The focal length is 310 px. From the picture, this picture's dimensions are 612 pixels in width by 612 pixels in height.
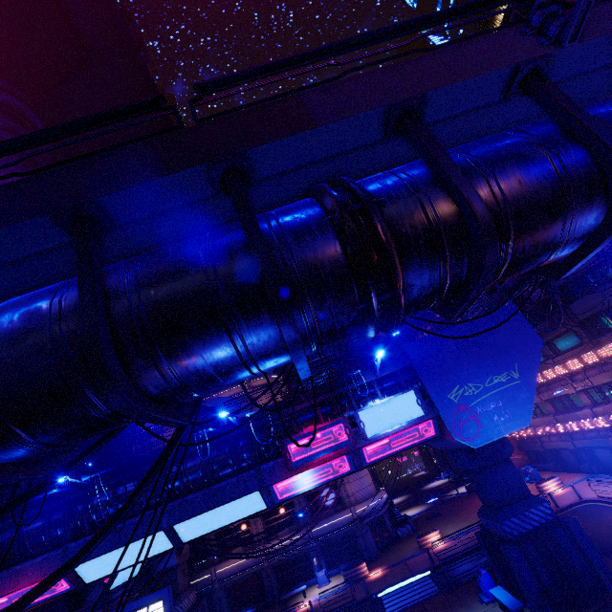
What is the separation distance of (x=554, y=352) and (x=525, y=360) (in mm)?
15941

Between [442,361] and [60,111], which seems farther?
[60,111]

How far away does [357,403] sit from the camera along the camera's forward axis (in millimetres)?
17078

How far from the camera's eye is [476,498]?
35.4 metres

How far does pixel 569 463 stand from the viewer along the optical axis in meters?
31.6

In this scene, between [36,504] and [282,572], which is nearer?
[36,504]

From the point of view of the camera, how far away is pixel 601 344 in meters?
23.2

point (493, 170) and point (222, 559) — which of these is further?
point (222, 559)

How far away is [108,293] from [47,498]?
744 inches

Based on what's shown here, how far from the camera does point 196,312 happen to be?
274cm

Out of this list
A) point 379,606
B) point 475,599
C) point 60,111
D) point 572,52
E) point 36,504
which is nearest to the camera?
point 572,52

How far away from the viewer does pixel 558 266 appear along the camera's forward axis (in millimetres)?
3805

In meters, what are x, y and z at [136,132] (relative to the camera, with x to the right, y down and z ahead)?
(-29.33, -29.99, 52.88)

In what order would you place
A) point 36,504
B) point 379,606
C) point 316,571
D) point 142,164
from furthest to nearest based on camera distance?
point 316,571 → point 379,606 → point 36,504 → point 142,164

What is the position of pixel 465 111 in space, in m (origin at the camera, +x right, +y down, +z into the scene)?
(1.87, -2.28, 3.59)

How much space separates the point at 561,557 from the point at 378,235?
21.2 metres

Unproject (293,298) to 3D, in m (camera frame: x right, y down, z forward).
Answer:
(-0.12, -0.07, 2.84)

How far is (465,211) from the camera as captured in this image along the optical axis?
2.82 metres

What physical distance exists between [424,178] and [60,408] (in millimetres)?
4061

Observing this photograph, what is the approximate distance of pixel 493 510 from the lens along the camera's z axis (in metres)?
16.9

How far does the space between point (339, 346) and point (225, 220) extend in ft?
153

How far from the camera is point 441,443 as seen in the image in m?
18.2

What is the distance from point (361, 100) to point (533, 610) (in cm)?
2072
